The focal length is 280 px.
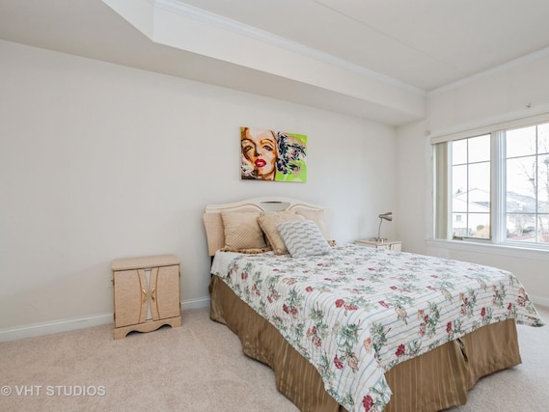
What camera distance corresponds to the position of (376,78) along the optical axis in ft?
11.5

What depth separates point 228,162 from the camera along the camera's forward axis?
314 centimetres

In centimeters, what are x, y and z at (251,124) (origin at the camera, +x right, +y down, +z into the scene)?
(-27, -94, 326)

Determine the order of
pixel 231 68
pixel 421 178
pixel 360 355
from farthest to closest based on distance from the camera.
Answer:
pixel 421 178 → pixel 231 68 → pixel 360 355

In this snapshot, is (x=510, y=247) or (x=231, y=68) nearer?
(x=231, y=68)

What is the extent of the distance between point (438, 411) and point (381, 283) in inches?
26.6

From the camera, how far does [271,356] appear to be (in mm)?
1783

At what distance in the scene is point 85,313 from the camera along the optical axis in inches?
98.4

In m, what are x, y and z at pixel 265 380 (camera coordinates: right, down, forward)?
(-0.05, 1.08, 1.73)

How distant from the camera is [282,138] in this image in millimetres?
3417

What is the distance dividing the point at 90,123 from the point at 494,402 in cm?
353

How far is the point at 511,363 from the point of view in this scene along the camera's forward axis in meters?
1.83

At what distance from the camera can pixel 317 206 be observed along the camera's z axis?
11.7ft

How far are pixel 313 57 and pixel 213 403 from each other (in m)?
3.14

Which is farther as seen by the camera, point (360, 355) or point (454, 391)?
point (454, 391)

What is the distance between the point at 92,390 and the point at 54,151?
6.20ft

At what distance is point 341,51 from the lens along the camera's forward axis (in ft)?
9.79

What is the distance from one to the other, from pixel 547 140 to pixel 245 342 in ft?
12.4

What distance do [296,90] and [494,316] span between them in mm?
2678

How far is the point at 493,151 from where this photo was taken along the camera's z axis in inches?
135

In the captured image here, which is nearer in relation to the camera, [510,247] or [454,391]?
[454,391]

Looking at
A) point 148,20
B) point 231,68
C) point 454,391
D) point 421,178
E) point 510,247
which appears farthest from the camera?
point 421,178

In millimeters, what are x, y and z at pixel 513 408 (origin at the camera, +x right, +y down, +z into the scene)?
(1282, 1084, 1486)
